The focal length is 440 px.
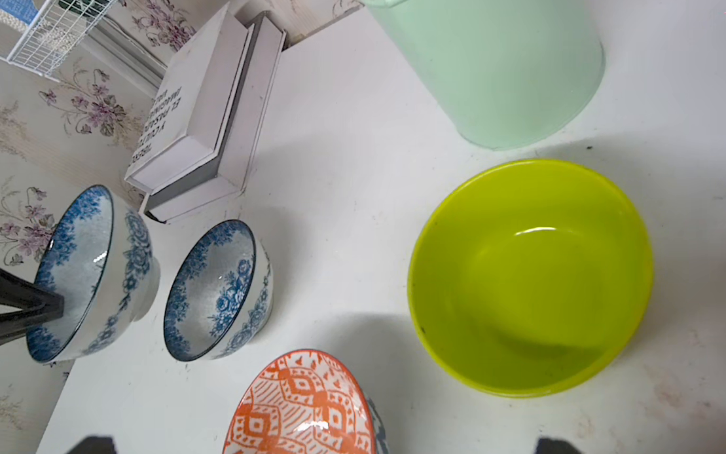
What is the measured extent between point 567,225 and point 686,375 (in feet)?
0.258

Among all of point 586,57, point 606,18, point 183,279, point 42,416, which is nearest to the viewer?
point 586,57

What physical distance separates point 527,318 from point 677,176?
10.2 cm

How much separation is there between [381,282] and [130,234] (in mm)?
175

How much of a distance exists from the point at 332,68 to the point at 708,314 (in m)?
0.401

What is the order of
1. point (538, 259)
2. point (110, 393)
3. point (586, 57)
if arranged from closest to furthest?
point (538, 259)
point (586, 57)
point (110, 393)

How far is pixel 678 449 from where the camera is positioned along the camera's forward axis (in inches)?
7.92

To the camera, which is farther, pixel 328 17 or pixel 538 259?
pixel 328 17

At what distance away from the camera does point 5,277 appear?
28.5cm

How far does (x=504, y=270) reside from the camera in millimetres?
263

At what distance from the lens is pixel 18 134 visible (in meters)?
0.608

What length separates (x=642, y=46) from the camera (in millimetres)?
290

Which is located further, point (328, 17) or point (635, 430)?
point (328, 17)

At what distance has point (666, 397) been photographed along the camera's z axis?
0.210 m

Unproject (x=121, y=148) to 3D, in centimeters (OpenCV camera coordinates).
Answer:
(-42.9, -13.0, 73.0)

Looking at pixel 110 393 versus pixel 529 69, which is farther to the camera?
pixel 110 393

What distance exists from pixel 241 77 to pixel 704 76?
457mm

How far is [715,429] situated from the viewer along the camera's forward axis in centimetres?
19.8

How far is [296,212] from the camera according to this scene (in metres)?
0.425

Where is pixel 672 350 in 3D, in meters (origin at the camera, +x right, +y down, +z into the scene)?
(0.137, 0.051, 0.216)

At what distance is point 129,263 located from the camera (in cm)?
26.4

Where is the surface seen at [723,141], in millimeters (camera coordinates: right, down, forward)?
(178, -41, 241)

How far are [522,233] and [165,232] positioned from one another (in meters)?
0.483
